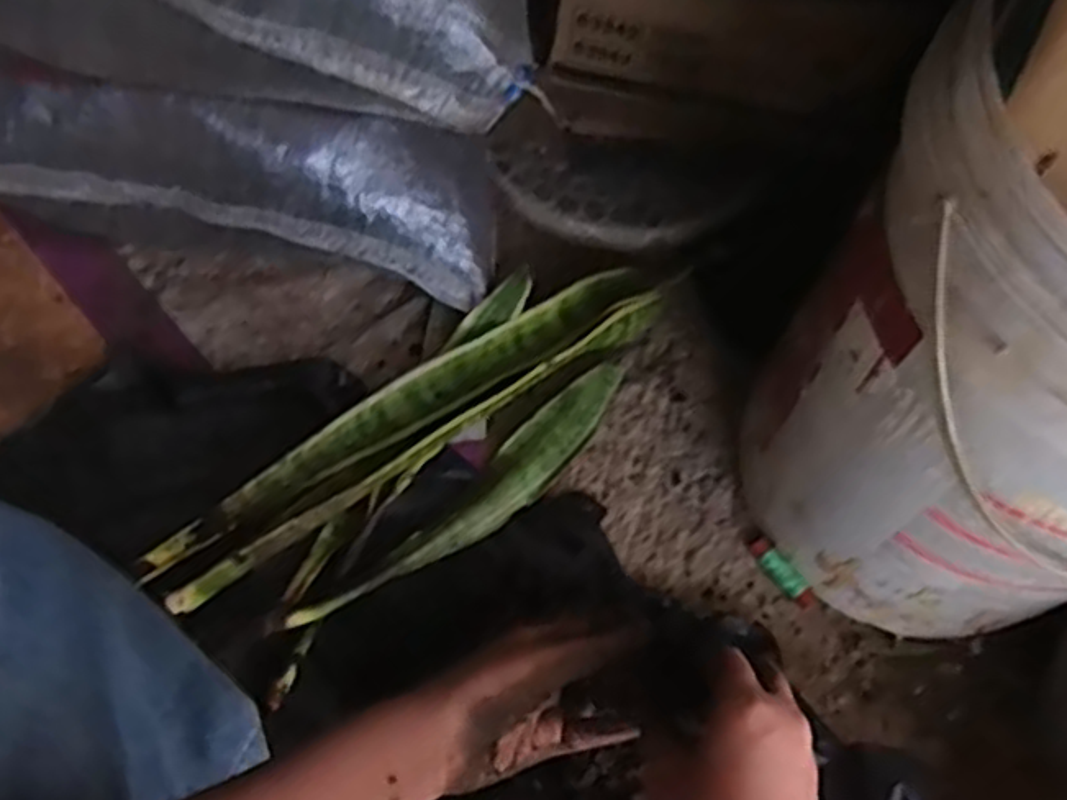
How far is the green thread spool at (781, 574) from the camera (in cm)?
68.8
